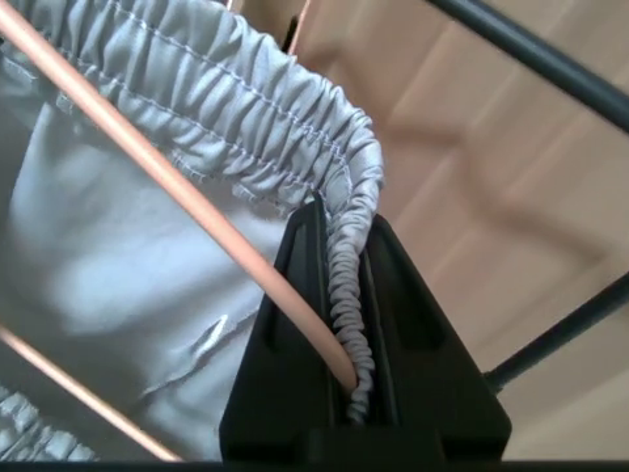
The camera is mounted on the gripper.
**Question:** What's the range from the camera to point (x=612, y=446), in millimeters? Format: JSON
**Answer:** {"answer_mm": 724}

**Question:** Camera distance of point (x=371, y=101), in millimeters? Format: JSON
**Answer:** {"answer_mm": 508}

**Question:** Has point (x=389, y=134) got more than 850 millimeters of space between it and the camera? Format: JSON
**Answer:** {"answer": false}

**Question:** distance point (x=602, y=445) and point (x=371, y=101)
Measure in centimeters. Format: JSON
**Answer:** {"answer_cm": 70}

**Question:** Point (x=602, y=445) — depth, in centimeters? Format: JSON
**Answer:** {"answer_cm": 73}

